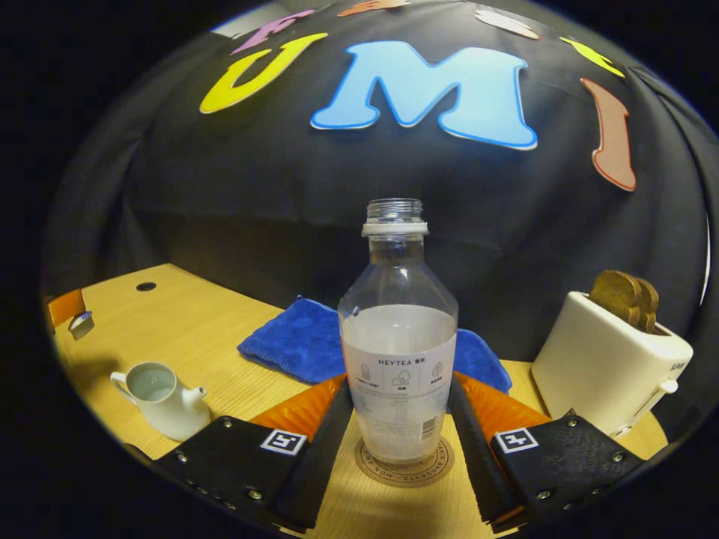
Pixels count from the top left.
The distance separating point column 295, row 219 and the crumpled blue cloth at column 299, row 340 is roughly 206 mm.
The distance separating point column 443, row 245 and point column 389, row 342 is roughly 241 mm.
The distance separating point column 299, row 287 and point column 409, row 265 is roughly 306 mm.
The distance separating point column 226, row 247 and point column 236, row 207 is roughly 91 mm.
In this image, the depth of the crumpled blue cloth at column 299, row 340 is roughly 271 mm.
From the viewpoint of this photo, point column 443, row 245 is 302 mm away.
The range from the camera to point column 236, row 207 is 391 mm.
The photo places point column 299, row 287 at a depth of 385 mm.
